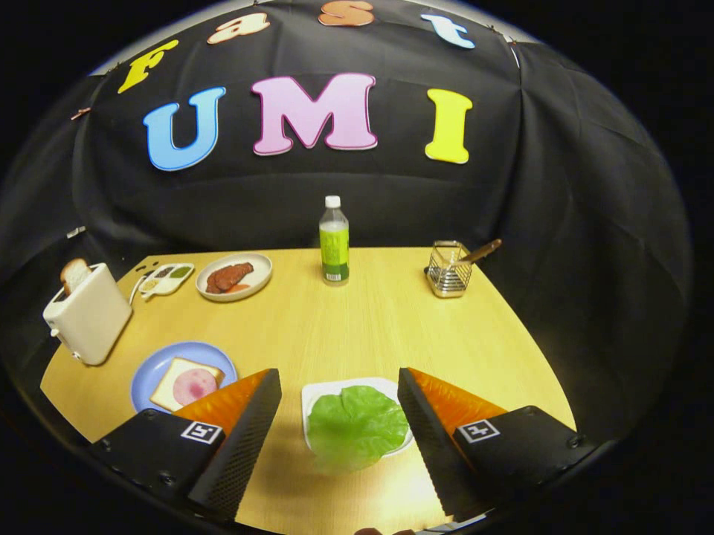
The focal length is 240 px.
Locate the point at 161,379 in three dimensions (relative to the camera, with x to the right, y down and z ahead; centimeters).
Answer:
(-28.0, 18.3, 22.9)

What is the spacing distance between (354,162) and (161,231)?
28.33 inches

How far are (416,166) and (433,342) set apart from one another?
56.8 cm

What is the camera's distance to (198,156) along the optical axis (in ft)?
1.799

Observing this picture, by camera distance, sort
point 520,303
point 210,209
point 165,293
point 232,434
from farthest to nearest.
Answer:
1. point 520,303
2. point 210,209
3. point 165,293
4. point 232,434

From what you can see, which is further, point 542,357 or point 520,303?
point 520,303

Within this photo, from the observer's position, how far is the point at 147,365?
0.246 meters

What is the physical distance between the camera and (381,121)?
0.572m

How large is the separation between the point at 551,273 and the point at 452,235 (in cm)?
40.0

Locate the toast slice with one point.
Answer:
(74, 276)

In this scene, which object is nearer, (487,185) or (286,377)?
(286,377)

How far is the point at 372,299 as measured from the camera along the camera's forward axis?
486mm

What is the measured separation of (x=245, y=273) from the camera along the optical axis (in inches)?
22.14

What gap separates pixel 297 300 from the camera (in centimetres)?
48.2

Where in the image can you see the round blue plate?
(147, 375)

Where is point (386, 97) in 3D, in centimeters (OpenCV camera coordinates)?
(9.2, -55.8, 52.8)

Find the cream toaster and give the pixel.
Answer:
(88, 316)

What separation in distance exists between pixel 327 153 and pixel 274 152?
14.9cm

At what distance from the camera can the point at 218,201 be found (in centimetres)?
64.1

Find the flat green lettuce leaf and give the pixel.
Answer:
(357, 425)

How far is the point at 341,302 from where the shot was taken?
47.7 centimetres
